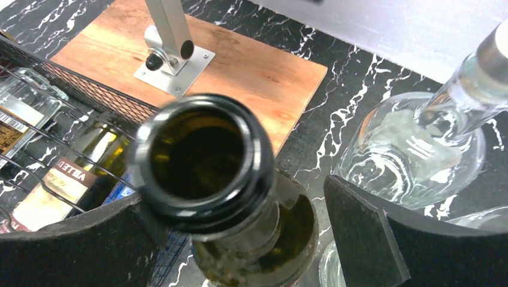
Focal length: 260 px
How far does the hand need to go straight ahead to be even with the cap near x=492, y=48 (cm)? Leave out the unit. 2.7
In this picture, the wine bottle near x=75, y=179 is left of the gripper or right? left
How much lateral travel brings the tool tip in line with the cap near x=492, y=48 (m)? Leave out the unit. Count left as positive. -0.111
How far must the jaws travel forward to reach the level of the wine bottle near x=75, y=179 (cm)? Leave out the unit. 7.5
